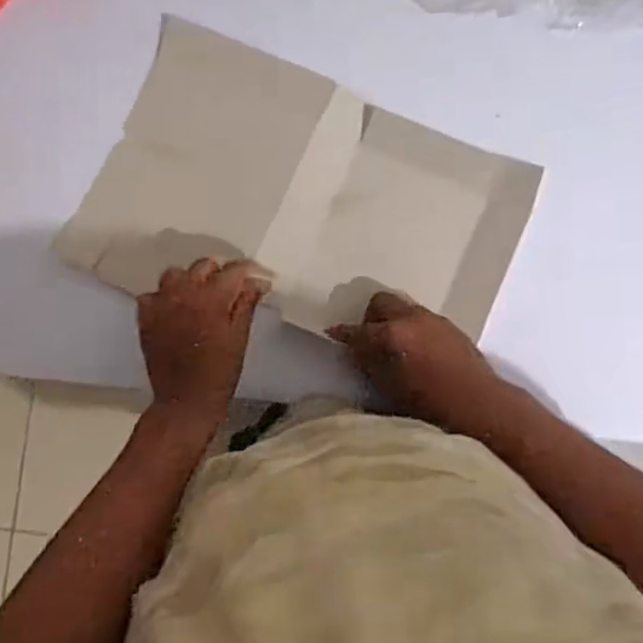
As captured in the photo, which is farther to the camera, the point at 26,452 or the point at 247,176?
the point at 26,452

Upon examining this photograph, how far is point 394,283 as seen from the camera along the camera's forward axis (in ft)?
1.926

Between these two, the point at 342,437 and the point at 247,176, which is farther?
the point at 247,176

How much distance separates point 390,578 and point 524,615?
0.045 metres

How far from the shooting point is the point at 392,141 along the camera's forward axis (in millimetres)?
576

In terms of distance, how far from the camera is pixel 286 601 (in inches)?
9.95

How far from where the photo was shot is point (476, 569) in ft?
0.865

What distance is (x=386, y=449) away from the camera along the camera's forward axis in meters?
0.351

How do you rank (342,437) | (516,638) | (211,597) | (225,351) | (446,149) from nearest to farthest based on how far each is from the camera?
1. (516,638)
2. (211,597)
3. (342,437)
4. (225,351)
5. (446,149)

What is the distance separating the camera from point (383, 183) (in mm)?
585

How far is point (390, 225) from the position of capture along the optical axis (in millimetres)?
587

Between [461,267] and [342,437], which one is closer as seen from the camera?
[342,437]

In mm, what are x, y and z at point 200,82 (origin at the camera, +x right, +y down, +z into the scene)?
(-104, -206, 563)

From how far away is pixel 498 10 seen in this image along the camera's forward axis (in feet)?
1.868

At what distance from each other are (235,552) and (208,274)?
25.9cm

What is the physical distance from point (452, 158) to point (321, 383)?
21.8 centimetres

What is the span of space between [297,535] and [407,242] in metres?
0.343

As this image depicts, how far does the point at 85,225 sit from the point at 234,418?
0.696 ft

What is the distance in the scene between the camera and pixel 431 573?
260mm

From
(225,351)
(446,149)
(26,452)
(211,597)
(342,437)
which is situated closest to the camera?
(211,597)

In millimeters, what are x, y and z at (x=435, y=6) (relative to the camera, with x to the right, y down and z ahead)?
(103, -284, 583)

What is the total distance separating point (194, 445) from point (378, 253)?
22.2cm

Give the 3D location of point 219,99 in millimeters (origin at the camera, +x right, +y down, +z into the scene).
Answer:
(-88, -192, 567)
